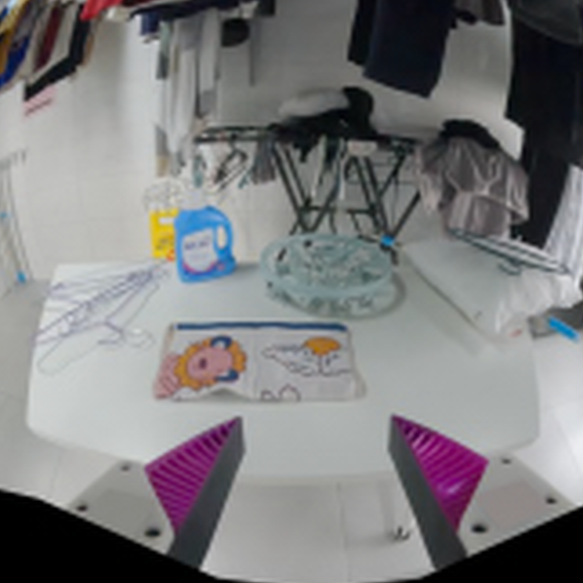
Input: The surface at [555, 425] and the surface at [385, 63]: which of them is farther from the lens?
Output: The surface at [555, 425].
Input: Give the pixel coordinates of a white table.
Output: [458, 371]
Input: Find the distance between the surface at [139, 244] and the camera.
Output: 196.4 centimetres.
